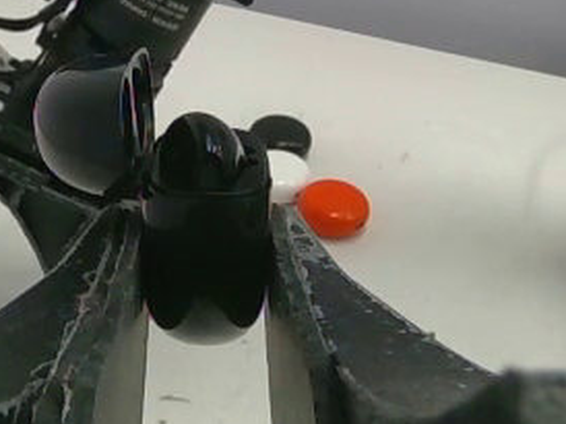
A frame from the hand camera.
Operator: What's the distance from my viewpoint to point (x=13, y=207)? In cm, please. Return JSON.
Robot: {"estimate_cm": 40.6}
Operator: Quick one: depth of point (x=286, y=300)? In cm, please. Return JSON.
Robot: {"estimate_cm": 10.5}
Operator: Need depth of point (x=244, y=185) from the camera. In cm, please. Return JSON.
Robot: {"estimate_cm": 12.3}
Operator: How far apart, point to point, are point (x=52, y=137) and point (x=108, y=23)? In cm, please. Return JSON.
Robot: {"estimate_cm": 24.3}
Operator: quick q: point (x=108, y=23) farther from cam than point (x=564, y=253)? Return JSON.
Robot: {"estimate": false}
Operator: Range to point (x=38, y=71)? In cm, please. Return JSON.
Robot: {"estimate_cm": 37.6}
Operator: i need the depth for point (x=52, y=137)
In cm, please. Return JSON.
Robot: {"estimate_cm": 12.4}
